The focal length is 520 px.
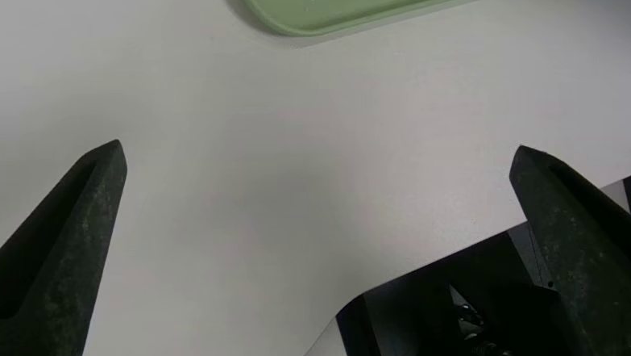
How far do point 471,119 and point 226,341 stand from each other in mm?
189

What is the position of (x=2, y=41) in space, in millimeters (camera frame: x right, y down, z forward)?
(-139, -60, 219)

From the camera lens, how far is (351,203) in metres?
0.288

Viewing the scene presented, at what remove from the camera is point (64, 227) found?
0.090 meters

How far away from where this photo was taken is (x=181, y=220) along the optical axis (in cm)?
25.3

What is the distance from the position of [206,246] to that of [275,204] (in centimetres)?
4.1

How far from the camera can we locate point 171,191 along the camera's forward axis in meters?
0.250

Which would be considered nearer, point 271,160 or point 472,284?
point 271,160

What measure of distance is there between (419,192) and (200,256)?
0.130 m

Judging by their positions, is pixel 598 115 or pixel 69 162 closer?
pixel 69 162

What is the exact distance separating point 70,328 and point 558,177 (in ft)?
0.329

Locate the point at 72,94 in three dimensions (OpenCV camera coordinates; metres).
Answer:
(-0.112, -0.039, 0.231)

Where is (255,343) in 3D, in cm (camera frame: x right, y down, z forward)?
(-3.2, 8.6, 27.0)

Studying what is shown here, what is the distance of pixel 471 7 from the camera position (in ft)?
1.024

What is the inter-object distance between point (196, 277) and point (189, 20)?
127 mm

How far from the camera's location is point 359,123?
28.7 centimetres

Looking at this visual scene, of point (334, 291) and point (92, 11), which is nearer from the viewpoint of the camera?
point (92, 11)

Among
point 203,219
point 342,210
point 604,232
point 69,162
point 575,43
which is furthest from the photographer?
point 575,43

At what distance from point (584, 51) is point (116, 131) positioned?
29.4cm

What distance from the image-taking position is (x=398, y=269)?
0.301 m

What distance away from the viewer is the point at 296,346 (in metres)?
0.279

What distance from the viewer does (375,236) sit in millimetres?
295

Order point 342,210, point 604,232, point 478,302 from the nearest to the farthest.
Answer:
point 604,232 → point 342,210 → point 478,302
